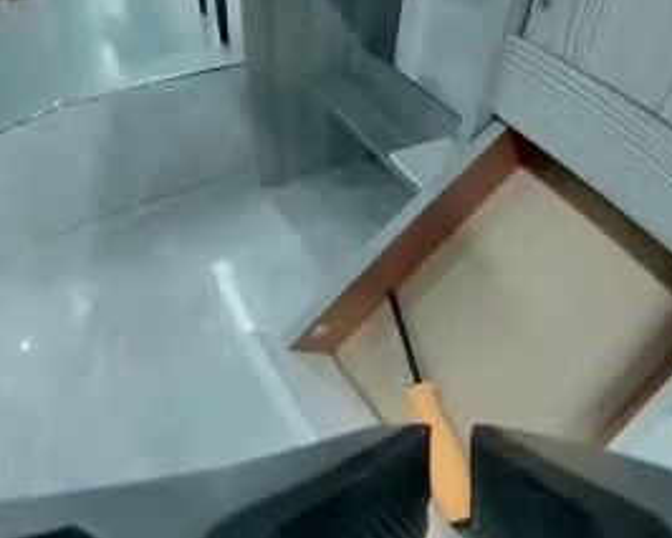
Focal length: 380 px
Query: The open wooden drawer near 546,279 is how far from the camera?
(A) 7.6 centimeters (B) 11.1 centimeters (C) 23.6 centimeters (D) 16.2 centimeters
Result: C
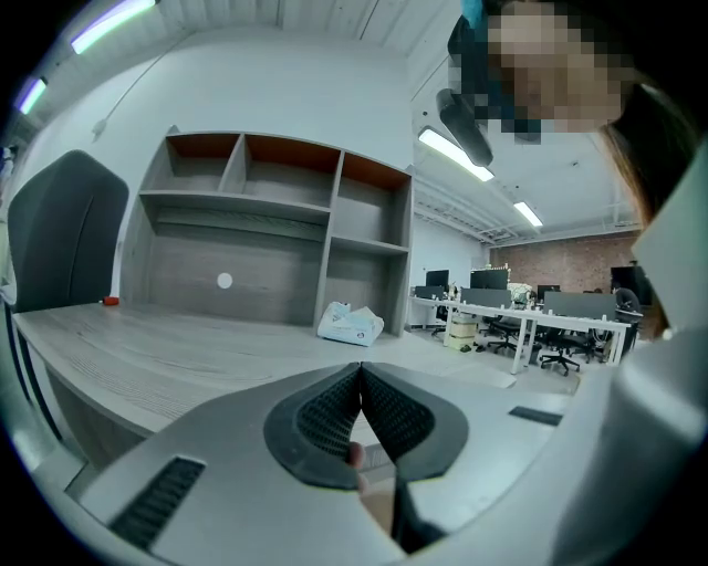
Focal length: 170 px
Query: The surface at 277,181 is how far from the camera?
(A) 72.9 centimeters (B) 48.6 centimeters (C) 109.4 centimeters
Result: B
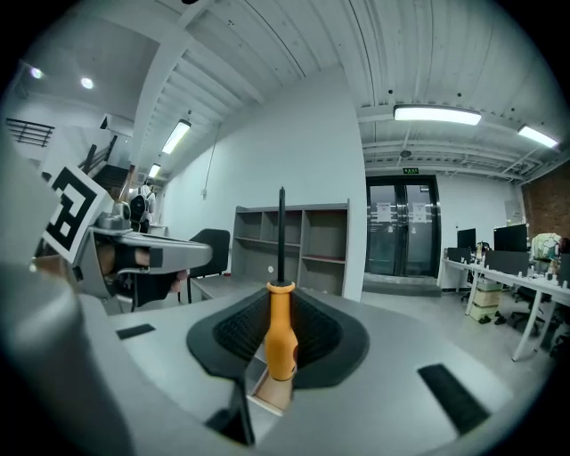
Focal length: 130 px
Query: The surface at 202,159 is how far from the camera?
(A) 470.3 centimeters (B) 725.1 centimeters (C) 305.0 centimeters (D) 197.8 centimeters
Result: D
